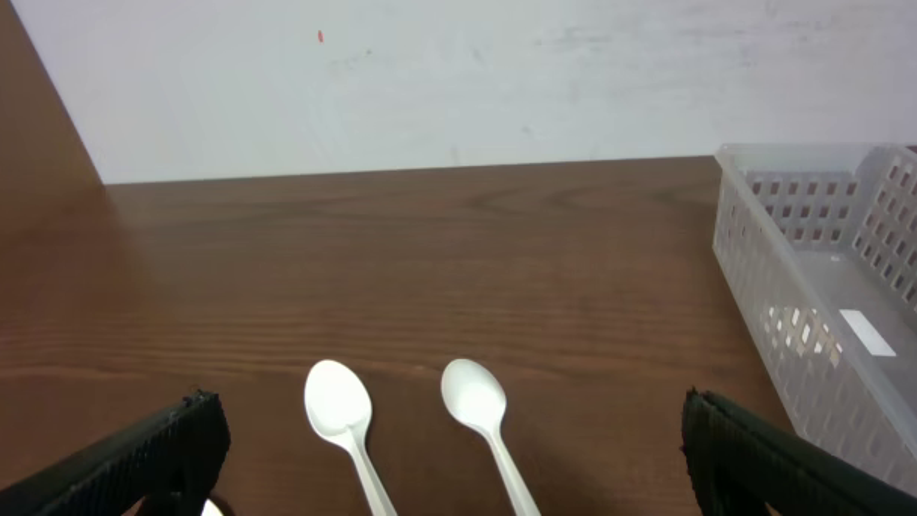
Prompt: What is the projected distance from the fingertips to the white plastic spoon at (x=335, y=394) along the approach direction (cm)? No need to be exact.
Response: 16 centimetres.

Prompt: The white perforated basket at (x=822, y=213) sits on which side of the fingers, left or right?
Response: Right.

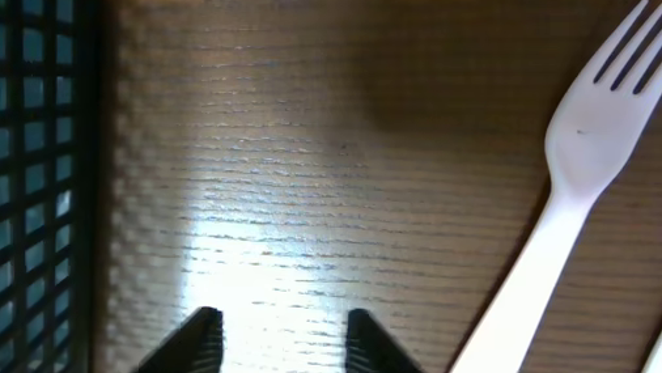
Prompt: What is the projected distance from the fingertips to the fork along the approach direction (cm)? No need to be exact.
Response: 6 centimetres.

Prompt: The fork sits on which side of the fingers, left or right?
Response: Right.

